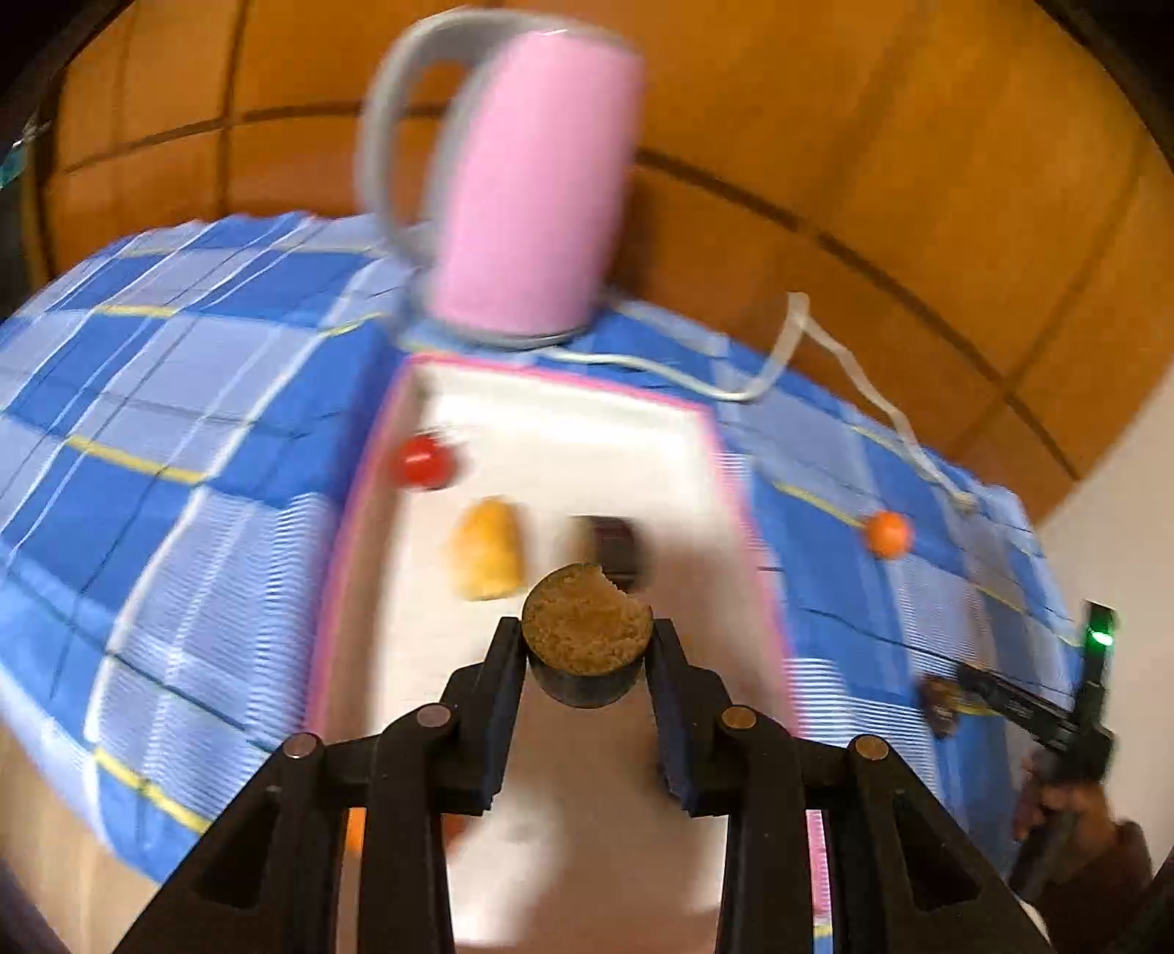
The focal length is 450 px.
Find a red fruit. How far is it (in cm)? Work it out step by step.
Position in the image: (424, 461)
Opposite edges: (425, 433), (425, 488)
Apparent size = 488 − 433 = 55 px
Actual size ≈ 2.7 cm
Depth = focal length × actual size / apparent size = 450 × 2.7 / 55 = 22.1 cm
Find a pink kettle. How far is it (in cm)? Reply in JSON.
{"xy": [536, 184], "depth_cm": 22.1}
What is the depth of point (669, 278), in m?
0.44
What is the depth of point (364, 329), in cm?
26.1
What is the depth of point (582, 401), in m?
0.27
